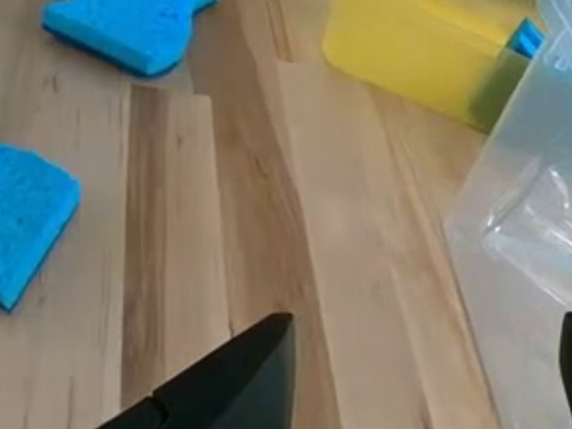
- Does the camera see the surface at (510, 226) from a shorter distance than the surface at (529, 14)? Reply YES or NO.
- YES.
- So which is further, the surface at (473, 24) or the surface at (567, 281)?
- The surface at (473, 24).
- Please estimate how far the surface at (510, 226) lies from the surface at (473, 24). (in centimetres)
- 30 cm.
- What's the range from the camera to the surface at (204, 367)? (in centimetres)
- 8 cm.
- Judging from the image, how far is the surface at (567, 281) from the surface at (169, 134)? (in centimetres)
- 22 cm.
